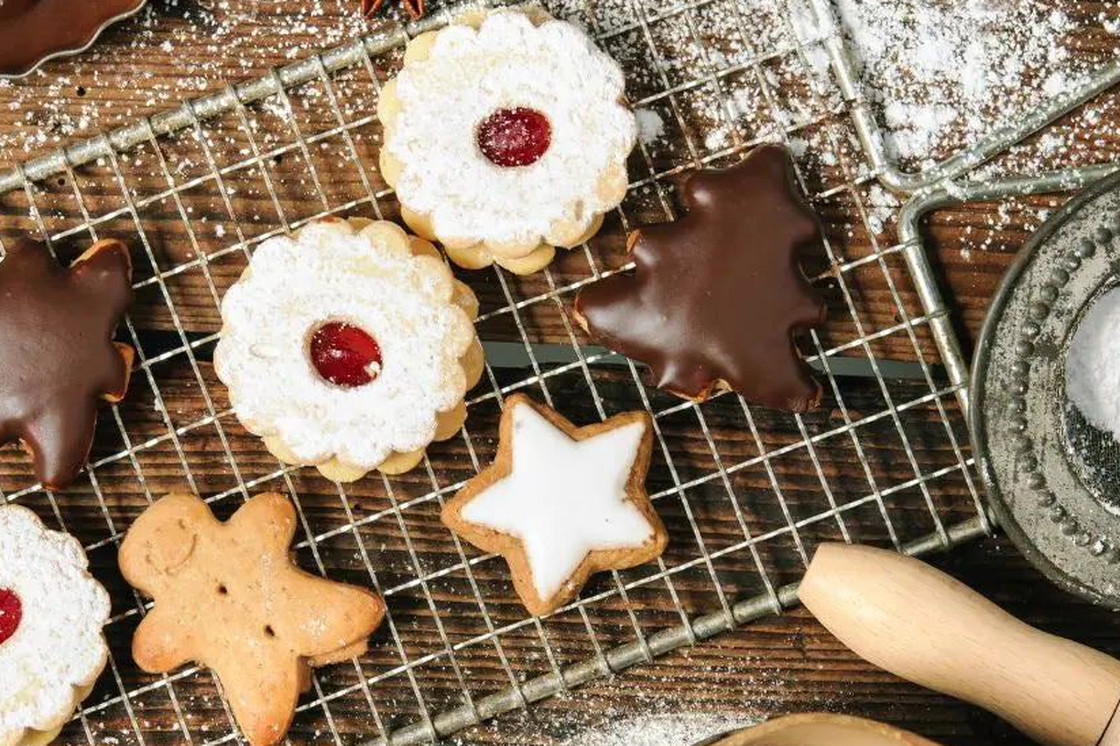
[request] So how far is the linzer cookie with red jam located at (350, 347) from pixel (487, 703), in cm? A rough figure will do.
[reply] The distance is about 7 centimeters.
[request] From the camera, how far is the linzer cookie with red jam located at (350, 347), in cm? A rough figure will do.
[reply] Depth: 40 centimeters.
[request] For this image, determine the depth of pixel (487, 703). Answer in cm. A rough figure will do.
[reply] Its depth is about 41 centimeters.
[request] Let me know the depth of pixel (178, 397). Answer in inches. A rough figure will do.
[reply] Estimated at 16 inches.
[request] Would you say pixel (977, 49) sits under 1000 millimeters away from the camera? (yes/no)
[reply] Yes
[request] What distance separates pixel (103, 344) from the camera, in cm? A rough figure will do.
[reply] I'd estimate 40 centimeters.
